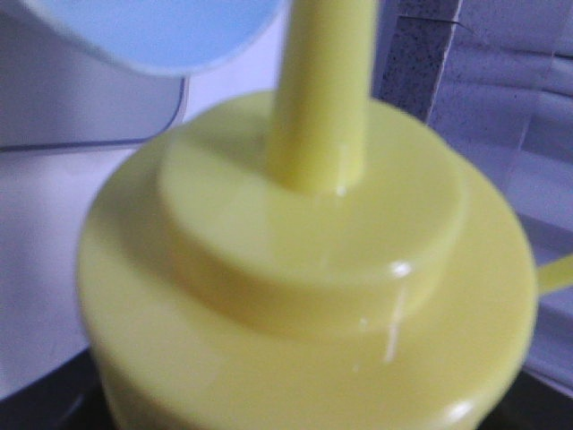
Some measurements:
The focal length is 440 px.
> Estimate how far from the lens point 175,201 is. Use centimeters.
6.0
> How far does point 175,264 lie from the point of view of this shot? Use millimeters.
61
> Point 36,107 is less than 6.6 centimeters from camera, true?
Nope
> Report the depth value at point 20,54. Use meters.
0.136
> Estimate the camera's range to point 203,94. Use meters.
0.255
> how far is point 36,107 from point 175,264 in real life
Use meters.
0.114
